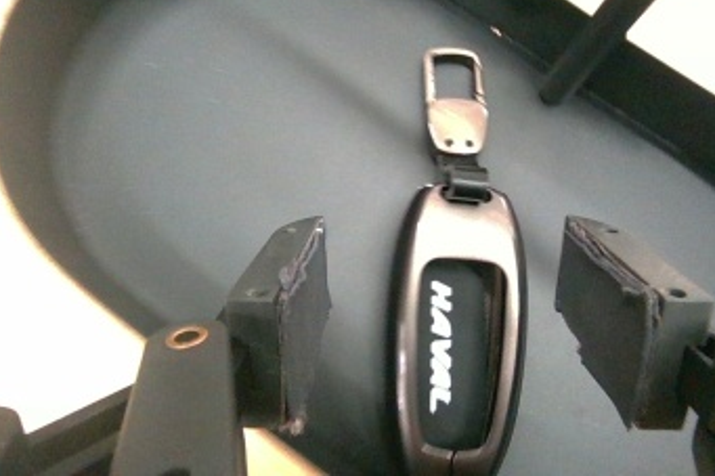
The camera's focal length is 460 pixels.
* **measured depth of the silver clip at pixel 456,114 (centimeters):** 16.3
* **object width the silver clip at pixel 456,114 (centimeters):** 2.1
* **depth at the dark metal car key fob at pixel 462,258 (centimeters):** 13.1
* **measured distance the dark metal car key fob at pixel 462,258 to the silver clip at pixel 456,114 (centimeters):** 5.9
